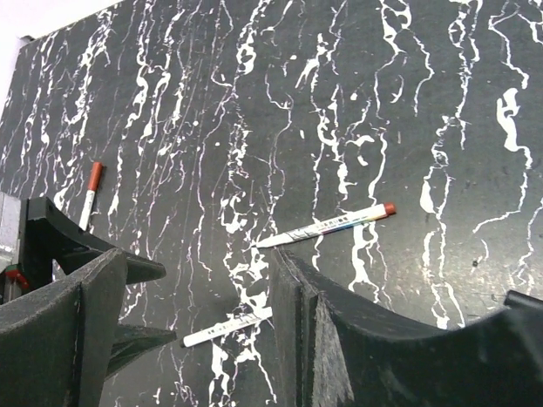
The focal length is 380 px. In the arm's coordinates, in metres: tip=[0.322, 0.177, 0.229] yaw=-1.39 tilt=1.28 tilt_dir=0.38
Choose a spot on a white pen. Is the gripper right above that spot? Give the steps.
White pen: pixel (379, 211)
Spot straight below the gripper: (345, 303)
Gap right in the picture ≈ 0.041 m
Gap up in the picture ≈ 0.072 m
Picture right, in the arm's axes = (cos(yaw), sin(yaw)) = (cos(-1.39), sin(-1.39)) = (0.180, -0.984)
Picture up, in the arm's axes = (-sin(yaw), cos(yaw)) = (0.984, 0.180)
Move = gap right × picture right + gap up × picture up = 0.041 × (0.180, -0.984) + 0.072 × (0.984, 0.180) = (0.078, -0.027) m
Goal = tip + move = (0.322, 0.177) + (0.078, -0.027) = (0.400, 0.150) m
Length of the move = √(0.078² + (-0.027)²) = 0.083 m
Lined up (within 0.02 m)? 0.083 ≥ 0.02, so no
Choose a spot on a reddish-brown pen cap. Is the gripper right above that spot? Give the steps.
Reddish-brown pen cap: pixel (98, 167)
Spot straight below the gripper: (345, 303)
Gap right in the picture ≈ -0.313 m
Gap up in the picture ≈ 0.209 m
Picture right, in the arm's axes = (cos(yaw), sin(yaw)) = (cos(-1.39), sin(-1.39)) = (0.180, -0.984)
Picture up, in the arm's axes = (-sin(yaw), cos(yaw)) = (0.984, 0.180)
Move = gap right × picture right + gap up × picture up = -0.313 × (0.180, -0.984) + 0.209 × (0.984, 0.180) = (0.149, 0.346) m
Goal = tip + move = (0.322, 0.177) + (0.149, 0.346) = (0.471, 0.523) m
Length of the move = √(0.149² + 0.346²) = 0.377 m
Lined up (within 0.02 m)? 0.377 ≥ 0.02, so no
